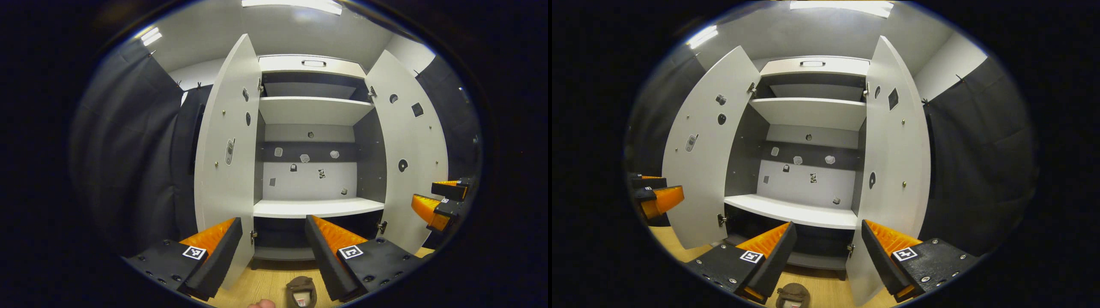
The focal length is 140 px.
Point column 217, row 164 closer than point column 282, row 84?
A: No
B: Yes
B

closer one? point column 373, row 237 / point column 315, row 196
A: point column 315, row 196
B: point column 373, row 237
B

From where this photo was taken, how far away is point column 375, row 174?
A: 80.5 centimeters
B: 140.0 centimeters
C: 46.3 centimeters
D: 26.6 centimeters
C

Any idea how far point column 282, row 84 is from point column 373, row 237?
A: 301.0 centimeters
B: 167.2 centimeters
C: 92.9 centimeters
D: 541.8 centimeters
C

Estimate depth: point column 265, row 85.
A: 64.4 centimeters
B: 21.6 centimeters
C: 31.0 centimeters
D: 44.7 centimeters
A

How far is point column 315, row 92 from me, looking through this camera?
A: 30.3 centimeters
B: 65.4 centimeters
C: 44.5 centimeters
B

